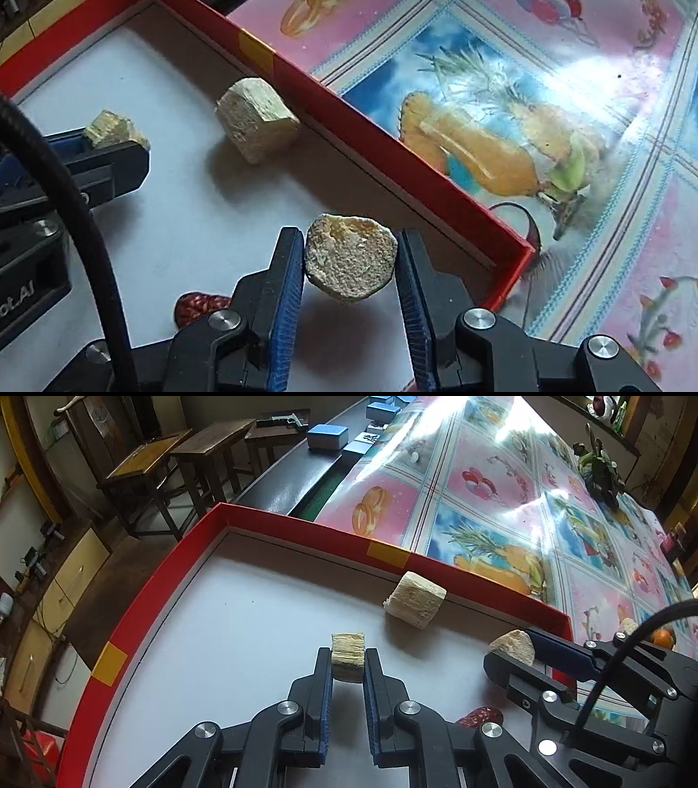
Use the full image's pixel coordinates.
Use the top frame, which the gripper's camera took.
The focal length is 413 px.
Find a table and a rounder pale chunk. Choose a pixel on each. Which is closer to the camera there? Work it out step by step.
Table: at (639, 78), depth ≈ 18.9 cm
Rounder pale chunk: at (350, 257), depth ≈ 11.6 cm
Depths: 11.6 < 18.9
Closer: rounder pale chunk
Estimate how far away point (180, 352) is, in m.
0.065
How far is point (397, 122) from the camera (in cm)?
18.3
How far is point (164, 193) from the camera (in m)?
0.157
